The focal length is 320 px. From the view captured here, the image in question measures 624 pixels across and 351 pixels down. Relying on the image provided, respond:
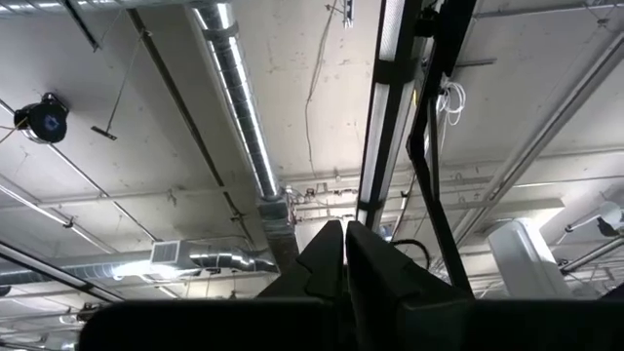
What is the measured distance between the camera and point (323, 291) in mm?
61

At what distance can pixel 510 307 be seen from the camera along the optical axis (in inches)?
1.38

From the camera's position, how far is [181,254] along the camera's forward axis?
3191 millimetres

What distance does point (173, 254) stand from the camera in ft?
10.431

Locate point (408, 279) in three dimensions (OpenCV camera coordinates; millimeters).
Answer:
(19, 21, 64)

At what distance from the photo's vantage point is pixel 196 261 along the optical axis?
10.626 ft

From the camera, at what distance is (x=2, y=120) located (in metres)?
1.811

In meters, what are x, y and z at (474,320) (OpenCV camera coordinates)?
(0.018, 0.016, 0.036)

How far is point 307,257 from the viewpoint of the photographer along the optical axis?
7.4cm

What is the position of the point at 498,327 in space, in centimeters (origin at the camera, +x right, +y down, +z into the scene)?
(2.1, 1.7, 3.5)

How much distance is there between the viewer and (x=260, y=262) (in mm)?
3483

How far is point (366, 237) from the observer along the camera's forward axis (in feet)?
0.288
